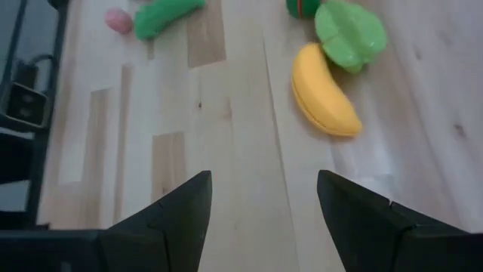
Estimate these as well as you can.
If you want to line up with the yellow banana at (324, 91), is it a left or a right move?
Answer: Right.
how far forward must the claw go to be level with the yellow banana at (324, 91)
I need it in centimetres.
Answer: Approx. 10.9 centimetres.
